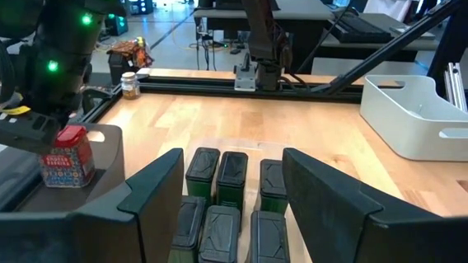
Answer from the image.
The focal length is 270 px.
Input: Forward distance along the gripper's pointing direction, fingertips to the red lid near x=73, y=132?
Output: around 0.249m
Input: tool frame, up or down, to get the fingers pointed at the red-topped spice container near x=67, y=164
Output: down
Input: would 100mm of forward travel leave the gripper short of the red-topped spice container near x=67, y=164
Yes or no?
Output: yes
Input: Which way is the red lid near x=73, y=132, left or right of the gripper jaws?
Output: left
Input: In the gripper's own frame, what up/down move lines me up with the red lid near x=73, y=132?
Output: down: 0.093m
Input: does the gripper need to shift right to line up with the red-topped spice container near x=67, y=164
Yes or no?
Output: no
